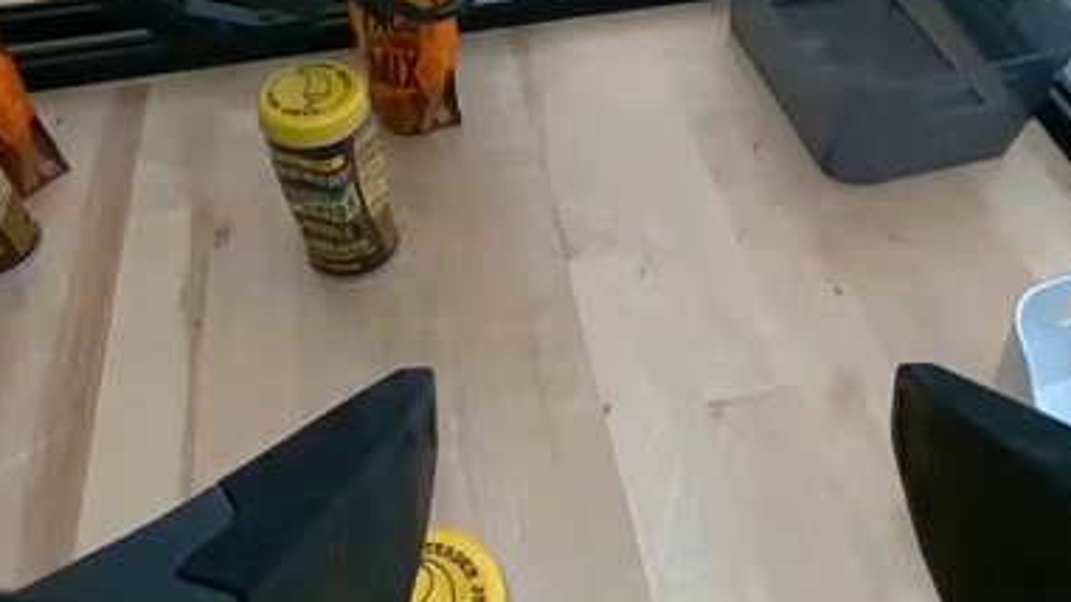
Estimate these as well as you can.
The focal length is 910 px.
With col = int(2 * x / width), which index would the yellow-lidded jar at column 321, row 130 get, column 1 or column 0?
column 0
Suppose the image is mirrored across its horizontal midline. Is the yellow-lidded jar then left or right of centre?
left
